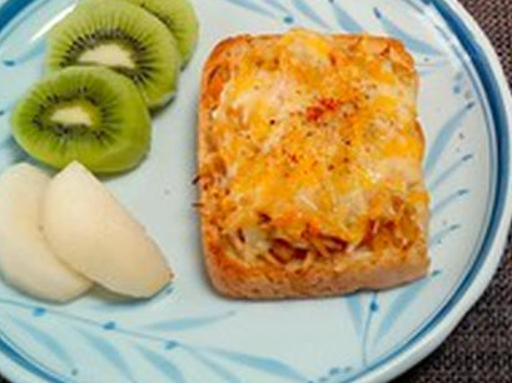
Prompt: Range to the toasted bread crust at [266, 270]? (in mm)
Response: 655

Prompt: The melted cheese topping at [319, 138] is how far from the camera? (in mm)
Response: 659

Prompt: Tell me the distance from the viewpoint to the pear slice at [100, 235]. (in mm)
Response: 645

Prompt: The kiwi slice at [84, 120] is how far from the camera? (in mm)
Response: 678

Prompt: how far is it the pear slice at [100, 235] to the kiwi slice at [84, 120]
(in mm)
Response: 61

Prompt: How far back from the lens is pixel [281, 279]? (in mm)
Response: 656

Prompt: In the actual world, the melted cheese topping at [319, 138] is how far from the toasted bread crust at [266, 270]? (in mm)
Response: 62

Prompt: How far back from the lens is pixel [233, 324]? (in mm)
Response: 658

